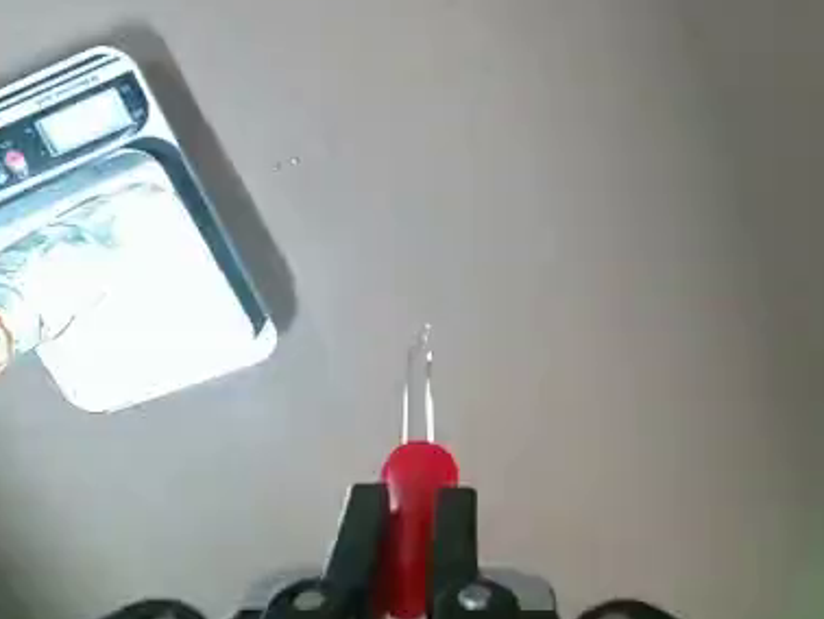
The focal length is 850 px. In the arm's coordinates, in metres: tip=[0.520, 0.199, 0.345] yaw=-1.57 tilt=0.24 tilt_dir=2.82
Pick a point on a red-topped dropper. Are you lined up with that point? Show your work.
Red-topped dropper: pixel (415, 493)
Going straight down, the gripper lands at: (494, 123)
Error right in the image: about -0.001 m
Error up in the image: about 0.006 m, ignoring height (the point only appears below the landing spot because of the viewpoint)
Image right, in the arm's axes = (cos(yaw), sin(yaw)) = (cos(-1.57), sin(-1.57)) = (0.001, -1.000)
Image up, in the arm's axes = (-sin(yaw), cos(yaw)) = (1.000, 0.001)
Move = error right * image right + error up * image up = -0.001 * (0.001, -1.000) + 0.006 * (1.000, 0.001) = (0.006, 0.001) m
New position = tip + move = (0.520, 0.199) + (0.006, 0.001) = (0.526, 0.200) m
Length of the move = sqrt(0.006^2 + 0.001^2) = 0.006 m
Lined up (within 0.02 m)? 0.006 < 0.02, so yes
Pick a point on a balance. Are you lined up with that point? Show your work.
Balance: pixel (97, 229)
Going straight down, the gripper lands at: (494, 123)
Error right in the image: about -0.222 m
Error up in the image: about -0.053 m
Image right, in the arm's axes = (cos(yaw), sin(yaw)) = (cos(-1.57), sin(-1.57)) = (0.001, -1.000)
Image up, in the arm's axes = (-sin(yaw), cos(yaw)) = (1.000, 0.001)
Move = error right * image right + error up * image up = -0.222 * (0.001, -1.000) + (-0.053) * (1.000, 0.001) = (-0.053, 0.222) m
New position = tip + move = (0.520, 0.199) + (-0.053, 0.222) = (0.467, 0.421) m
Length of the move = sqrt((-0.053)^2 + 0.222^2) = 0.228 m
Lined up (within 0.02 m)? 0.228 >= 0.02, so no
